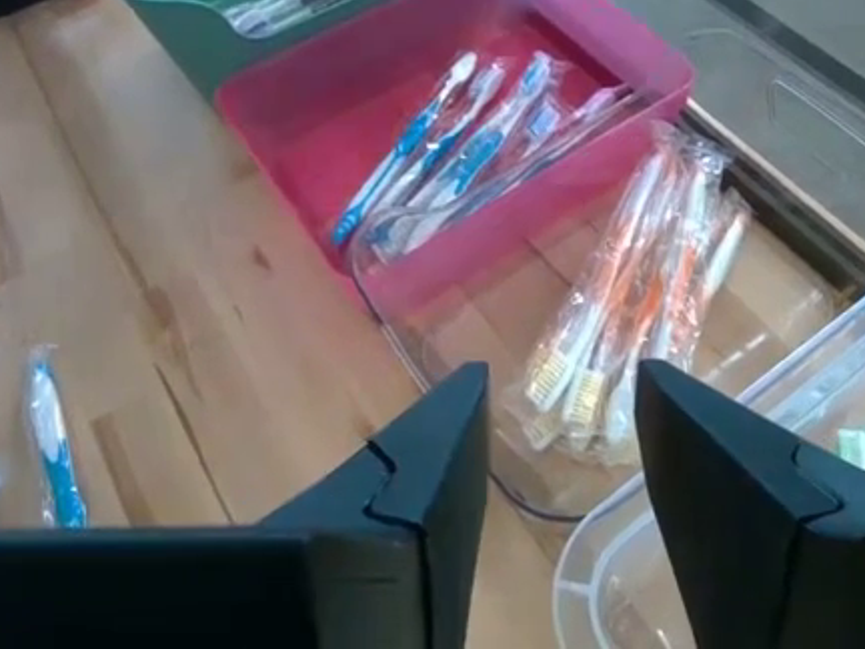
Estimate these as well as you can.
<question>What's the depth of the pink tray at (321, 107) in this frame?</question>
<answer>46 cm</answer>
<question>Where is the pink tray left-right relative to the gripper fingers, and how far?</question>
<answer>15 cm to the left</answer>
<question>Tell me the up/down offset of the pink tray relative to the end effector's line of sight in the wrist image.</question>
<answer>1 cm up</answer>
